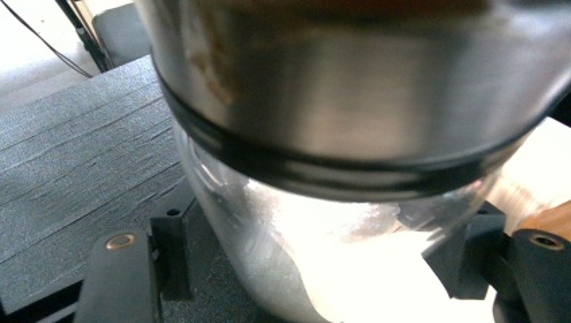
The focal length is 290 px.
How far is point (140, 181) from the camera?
15.4 cm

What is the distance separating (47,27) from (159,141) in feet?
7.805

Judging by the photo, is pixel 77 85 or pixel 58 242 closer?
pixel 58 242

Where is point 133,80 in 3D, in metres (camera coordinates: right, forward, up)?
(-0.108, 0.208, 0.058)

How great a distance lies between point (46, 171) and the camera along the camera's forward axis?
160 millimetres

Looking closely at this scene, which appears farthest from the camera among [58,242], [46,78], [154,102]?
[46,78]

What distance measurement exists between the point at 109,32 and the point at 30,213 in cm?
162.7

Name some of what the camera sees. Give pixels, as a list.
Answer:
- glass jar (317, 228)
- metal lid (337, 86)

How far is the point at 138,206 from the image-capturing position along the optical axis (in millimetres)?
145

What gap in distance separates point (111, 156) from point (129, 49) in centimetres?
142.5

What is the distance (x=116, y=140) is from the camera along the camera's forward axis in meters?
0.172

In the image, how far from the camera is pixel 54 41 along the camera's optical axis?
1822 mm

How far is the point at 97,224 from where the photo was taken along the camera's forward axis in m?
0.140

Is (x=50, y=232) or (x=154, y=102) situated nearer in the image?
(x=50, y=232)

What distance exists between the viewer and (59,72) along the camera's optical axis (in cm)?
171.8

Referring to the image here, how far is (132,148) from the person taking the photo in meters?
0.168

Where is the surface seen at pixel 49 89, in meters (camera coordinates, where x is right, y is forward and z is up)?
(-1.342, 1.644, 0.411)

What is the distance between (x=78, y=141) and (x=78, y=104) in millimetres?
38
